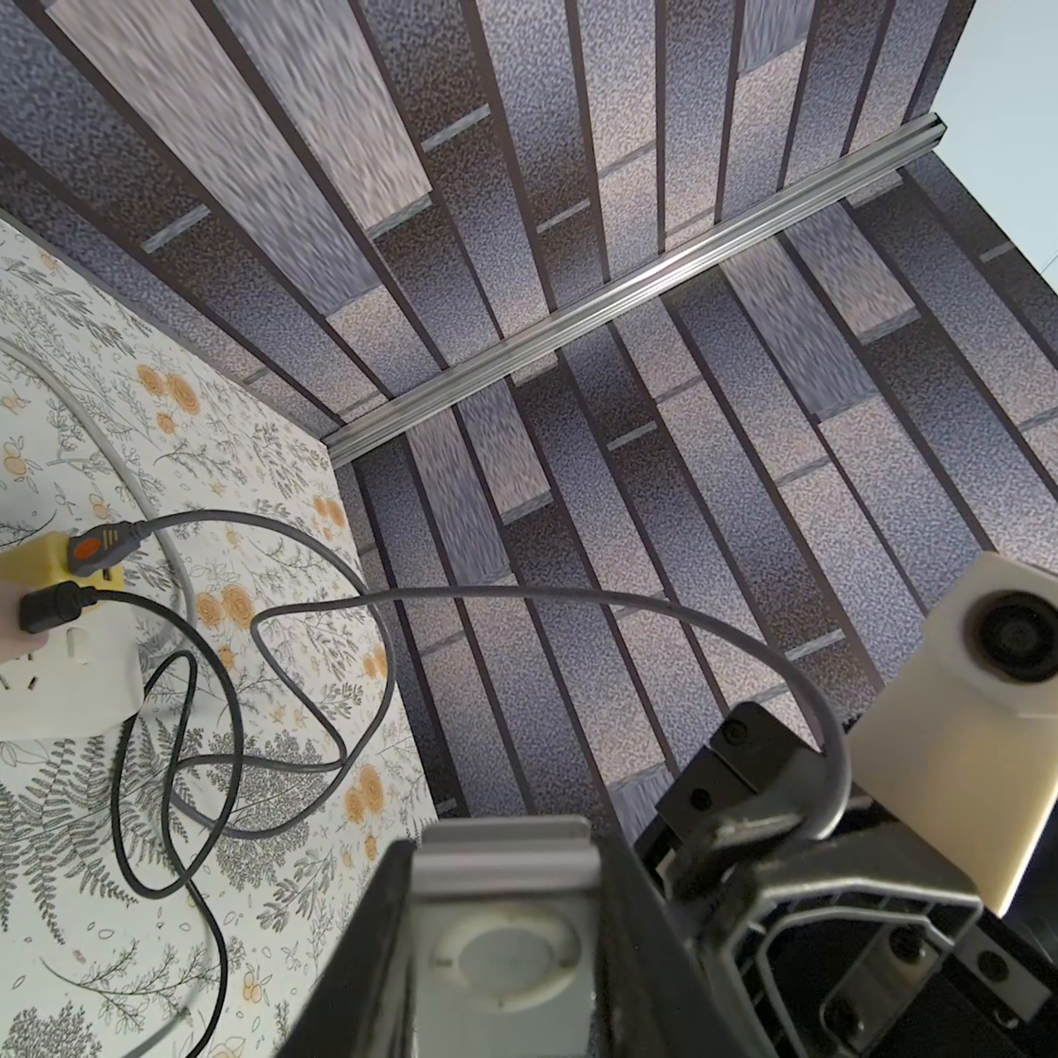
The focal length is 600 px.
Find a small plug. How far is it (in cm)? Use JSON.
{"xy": [111, 541], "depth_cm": 26.9}
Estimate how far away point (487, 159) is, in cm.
61.2
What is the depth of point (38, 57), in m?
0.400
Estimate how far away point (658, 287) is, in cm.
86.1
